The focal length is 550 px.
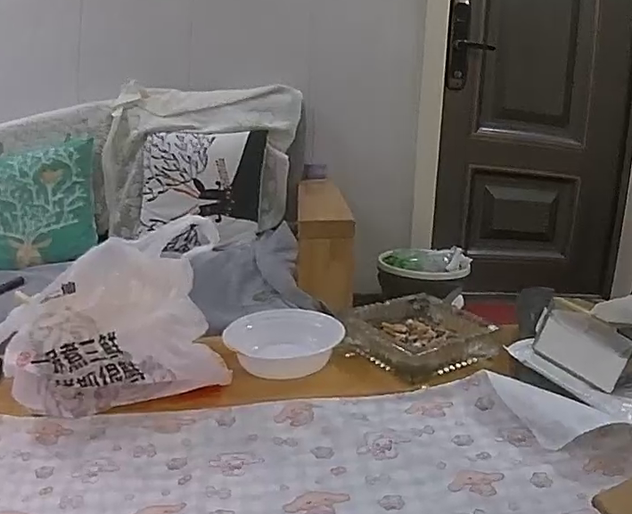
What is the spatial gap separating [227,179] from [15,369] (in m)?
1.157

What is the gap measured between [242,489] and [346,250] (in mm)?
791

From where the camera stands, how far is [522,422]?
1.636ft

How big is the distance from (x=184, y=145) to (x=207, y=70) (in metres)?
0.320

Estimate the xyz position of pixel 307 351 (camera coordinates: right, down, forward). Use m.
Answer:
(-0.010, 0.106, 0.615)

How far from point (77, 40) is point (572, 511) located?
77.14 inches

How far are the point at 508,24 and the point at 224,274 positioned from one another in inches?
58.80

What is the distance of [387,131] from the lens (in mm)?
1847

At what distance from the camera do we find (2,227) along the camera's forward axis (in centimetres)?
153.4

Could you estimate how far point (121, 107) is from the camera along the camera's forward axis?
1650mm

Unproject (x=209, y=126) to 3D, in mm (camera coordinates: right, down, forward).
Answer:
(-339, -416, 1661)

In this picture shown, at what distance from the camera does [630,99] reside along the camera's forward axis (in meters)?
2.048

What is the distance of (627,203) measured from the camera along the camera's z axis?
6.965 feet

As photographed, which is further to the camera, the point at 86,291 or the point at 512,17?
the point at 512,17

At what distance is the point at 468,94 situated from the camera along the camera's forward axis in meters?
2.028

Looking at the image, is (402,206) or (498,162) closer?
(402,206)

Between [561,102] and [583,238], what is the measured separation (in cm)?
62.2

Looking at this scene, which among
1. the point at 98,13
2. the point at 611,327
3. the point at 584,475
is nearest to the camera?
the point at 584,475

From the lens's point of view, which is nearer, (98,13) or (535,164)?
(98,13)

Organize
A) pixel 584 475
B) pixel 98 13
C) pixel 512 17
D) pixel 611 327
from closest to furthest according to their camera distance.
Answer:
pixel 584 475 → pixel 611 327 → pixel 98 13 → pixel 512 17

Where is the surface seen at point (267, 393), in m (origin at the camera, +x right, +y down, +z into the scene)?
(-0.053, 0.143, 0.566)

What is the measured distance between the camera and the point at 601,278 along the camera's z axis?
7.439 feet

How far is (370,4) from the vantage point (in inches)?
68.20
